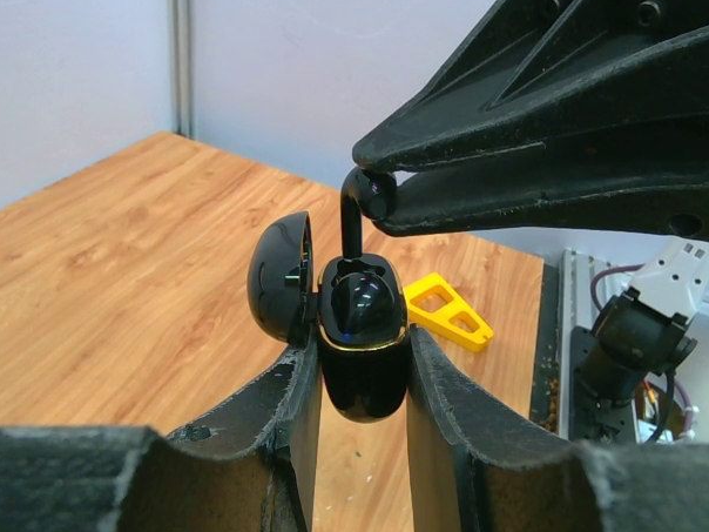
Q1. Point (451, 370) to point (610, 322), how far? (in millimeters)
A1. 474mm

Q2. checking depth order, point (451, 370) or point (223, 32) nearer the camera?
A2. Point (451, 370)

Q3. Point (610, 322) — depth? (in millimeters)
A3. 513mm

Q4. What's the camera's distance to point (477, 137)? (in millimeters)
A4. 120mm

